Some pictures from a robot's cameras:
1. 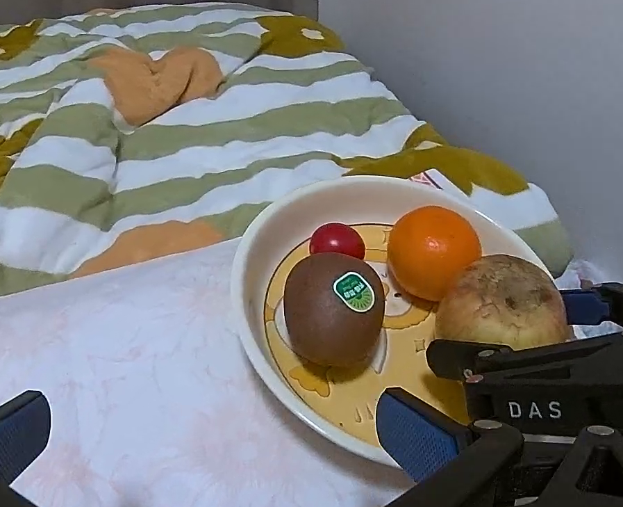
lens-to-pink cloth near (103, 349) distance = 10.1 in
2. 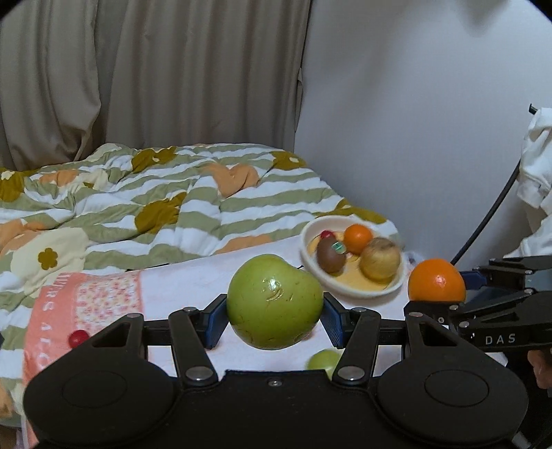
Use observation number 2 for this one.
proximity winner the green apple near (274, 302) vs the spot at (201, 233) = the green apple near (274, 302)
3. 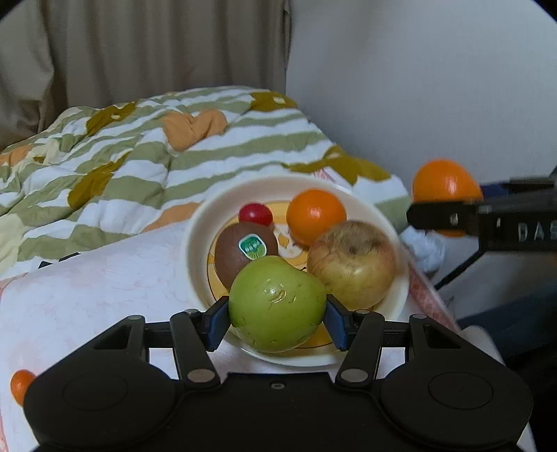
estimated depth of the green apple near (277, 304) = 4.8 in
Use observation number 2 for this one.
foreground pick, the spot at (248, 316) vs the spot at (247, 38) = the spot at (248, 316)
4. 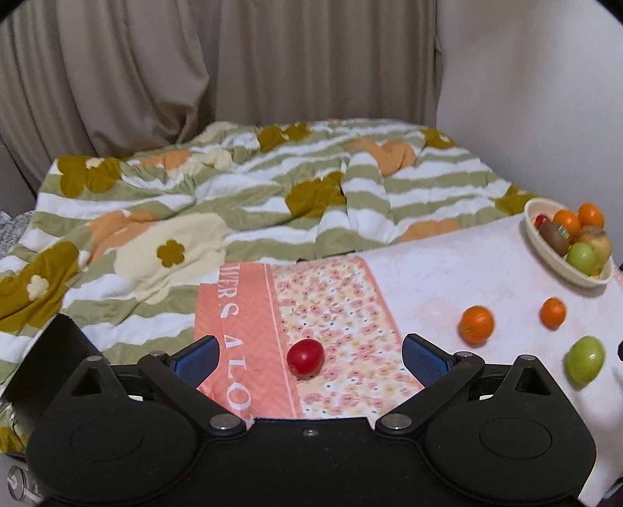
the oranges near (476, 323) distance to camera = 9.6 in
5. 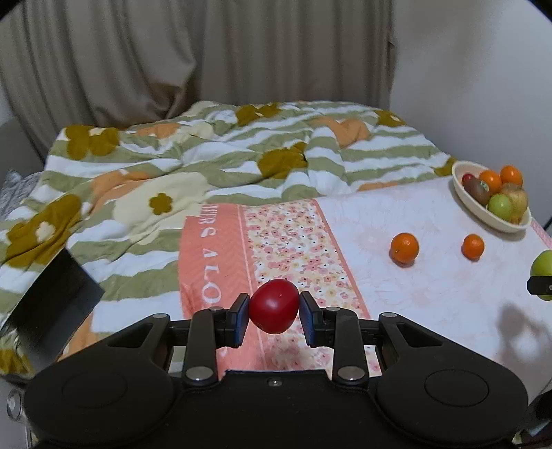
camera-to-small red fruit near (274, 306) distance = 5.3 in
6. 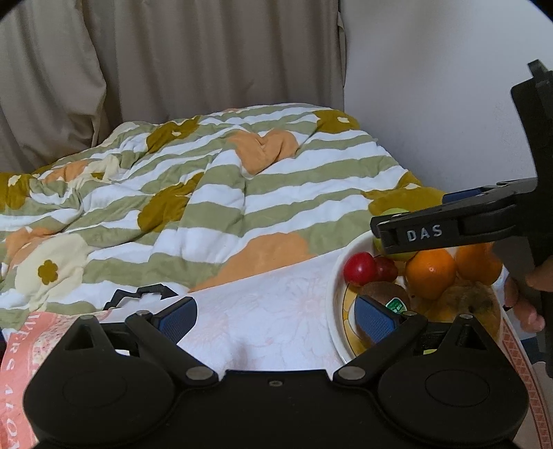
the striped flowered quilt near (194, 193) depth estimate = 23.7 in
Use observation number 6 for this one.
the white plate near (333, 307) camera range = 8.5 in
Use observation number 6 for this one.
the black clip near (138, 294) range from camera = 16.7 in
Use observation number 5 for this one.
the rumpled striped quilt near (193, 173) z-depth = 27.4 in
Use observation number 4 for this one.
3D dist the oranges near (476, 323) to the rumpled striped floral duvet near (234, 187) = 27.8 in
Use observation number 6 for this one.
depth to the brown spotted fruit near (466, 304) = 6.9 in
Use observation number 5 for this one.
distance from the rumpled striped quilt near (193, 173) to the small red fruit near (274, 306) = 25.6 in
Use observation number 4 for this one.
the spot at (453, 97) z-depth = 42.7 in
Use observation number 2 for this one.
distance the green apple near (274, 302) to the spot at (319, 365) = 7.0 in
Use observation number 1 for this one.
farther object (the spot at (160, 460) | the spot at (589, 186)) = the spot at (589, 186)
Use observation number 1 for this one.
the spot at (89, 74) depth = 29.0 in
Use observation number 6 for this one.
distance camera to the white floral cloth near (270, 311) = 9.9 in
